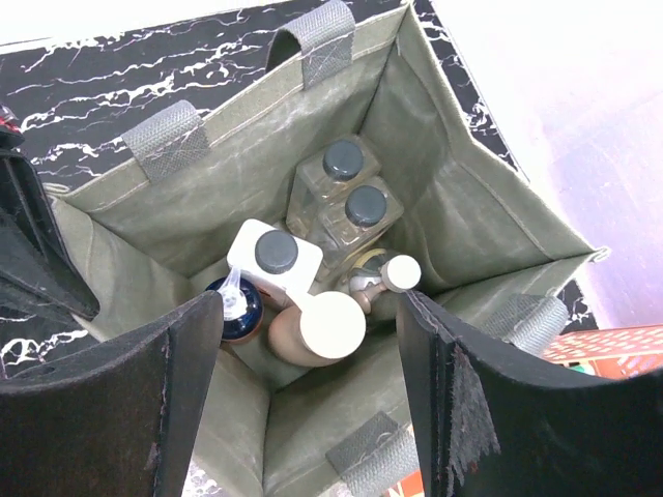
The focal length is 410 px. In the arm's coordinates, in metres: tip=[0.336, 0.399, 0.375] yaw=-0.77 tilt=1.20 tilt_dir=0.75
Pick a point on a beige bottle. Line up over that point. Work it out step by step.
Beige bottle: at (318, 330)
Going straight down, the gripper lands at: (278, 351)
Error right in the picture ~ 0.023 m
Error up in the picture ~ 0.007 m
Picture right, in the arm's axes = (cos(yaw), sin(yaw)) = (cos(-0.77), sin(-0.77)) = (0.718, -0.696)
Picture up, in the arm's axes = (-sin(yaw), cos(yaw)) = (0.696, 0.718)
Move = error right * picture right + error up * picture up = 0.023 * (0.718, -0.696) + 0.007 * (0.696, 0.718) = (0.021, -0.011) m
Target = tip + move = (0.336, 0.399) + (0.021, -0.011) = (0.357, 0.388) m
Length of the move = sqrt(0.021**2 + (-0.011)**2) = 0.024 m
Lined up to begin with (within 0.02 m)? 0.024 >= 0.02, so no
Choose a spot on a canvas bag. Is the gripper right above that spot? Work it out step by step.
Canvas bag: at (150, 228)
Going straight down, the gripper lands at: (278, 351)
Error right in the picture ~ -0.099 m
Error up in the picture ~ 0.078 m
Picture right, in the arm's axes = (cos(yaw), sin(yaw)) = (cos(-0.77), sin(-0.77)) = (0.718, -0.696)
Picture up, in the arm's axes = (-sin(yaw), cos(yaw)) = (0.696, 0.718)
Move = error right * picture right + error up * picture up = -0.099 * (0.718, -0.696) + 0.078 * (0.696, 0.718) = (-0.017, 0.125) m
Target = tip + move = (0.336, 0.399) + (-0.017, 0.125) = (0.319, 0.524) m
Length of the move = sqrt((-0.017)**2 + 0.125**2) = 0.126 m
Lined up (within 0.02 m)? 0.126 >= 0.02, so no
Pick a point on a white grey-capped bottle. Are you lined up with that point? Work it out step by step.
White grey-capped bottle: at (327, 175)
Going straight down, the gripper lands at: (278, 351)
Error right in the picture ~ 0.036 m
Error up in the picture ~ 0.154 m
Picture right, in the arm's axes = (cos(yaw), sin(yaw)) = (cos(-0.77), sin(-0.77)) = (0.718, -0.696)
Picture up, in the arm's axes = (-sin(yaw), cos(yaw)) = (0.696, 0.718)
Move = error right * picture right + error up * picture up = 0.036 * (0.718, -0.696) + 0.154 * (0.696, 0.718) = (0.133, 0.086) m
Target = tip + move = (0.336, 0.399) + (0.133, 0.086) = (0.469, 0.485) m
Length of the move = sqrt(0.133**2 + 0.086**2) = 0.158 m
Lined up (within 0.02 m)? 0.158 >= 0.02, so no
